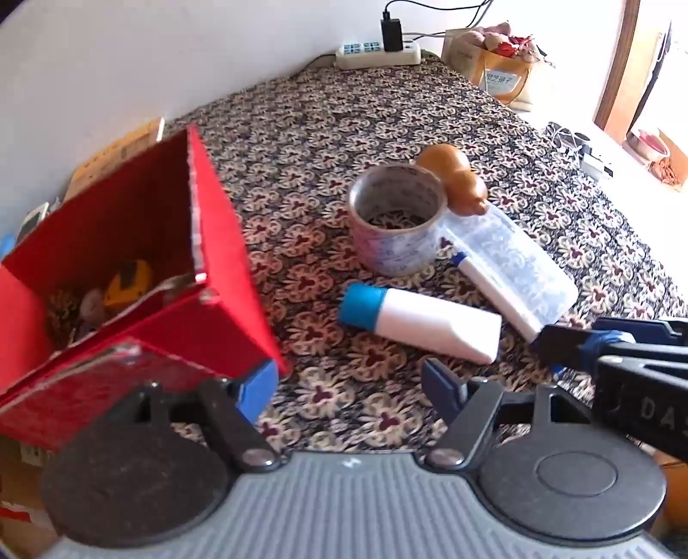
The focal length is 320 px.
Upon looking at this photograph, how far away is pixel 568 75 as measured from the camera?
76.4cm

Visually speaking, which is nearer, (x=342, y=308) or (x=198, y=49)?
(x=342, y=308)

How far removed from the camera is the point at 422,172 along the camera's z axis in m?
0.26

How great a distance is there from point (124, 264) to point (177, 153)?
0.14 m

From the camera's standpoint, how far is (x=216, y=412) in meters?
0.08

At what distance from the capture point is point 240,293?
0.19 m

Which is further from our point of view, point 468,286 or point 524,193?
point 524,193

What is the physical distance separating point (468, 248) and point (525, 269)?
0.191 ft

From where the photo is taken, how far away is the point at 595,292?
0.24 m

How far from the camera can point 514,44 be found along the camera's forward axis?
0.44 meters

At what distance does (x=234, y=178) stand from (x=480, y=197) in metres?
0.30

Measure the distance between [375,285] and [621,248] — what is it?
28.2cm

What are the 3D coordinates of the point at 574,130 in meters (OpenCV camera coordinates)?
(0.524, -0.373, 0.563)

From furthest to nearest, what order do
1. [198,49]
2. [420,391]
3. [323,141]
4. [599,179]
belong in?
[599,179], [198,49], [323,141], [420,391]

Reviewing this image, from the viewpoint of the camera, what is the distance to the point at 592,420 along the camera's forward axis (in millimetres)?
64

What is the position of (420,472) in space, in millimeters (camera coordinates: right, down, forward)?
(13, 36, 54)

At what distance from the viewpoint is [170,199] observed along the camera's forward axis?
0.27 metres

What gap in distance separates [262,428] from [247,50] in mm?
650

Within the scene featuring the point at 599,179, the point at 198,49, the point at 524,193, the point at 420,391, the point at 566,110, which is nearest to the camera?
the point at 420,391

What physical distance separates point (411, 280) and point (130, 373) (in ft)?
0.73

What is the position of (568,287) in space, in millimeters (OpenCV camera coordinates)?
(195, 1, 246)

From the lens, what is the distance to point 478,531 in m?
0.04

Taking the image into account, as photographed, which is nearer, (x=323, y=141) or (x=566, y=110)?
(x=323, y=141)
